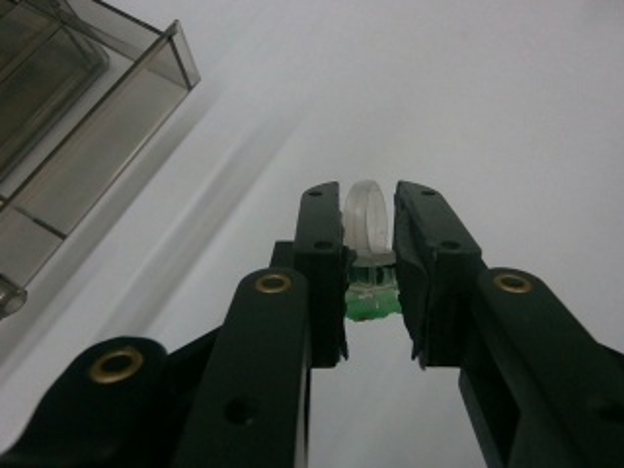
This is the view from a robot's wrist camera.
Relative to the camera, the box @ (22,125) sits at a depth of 192 millimeters.
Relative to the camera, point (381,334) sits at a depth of 157 millimeters.
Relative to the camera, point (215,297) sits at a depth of 168 millimeters.
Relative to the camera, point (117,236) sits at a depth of 182 millimeters.
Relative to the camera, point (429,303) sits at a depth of 81 millimeters.
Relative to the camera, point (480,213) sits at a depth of 173 millimeters.
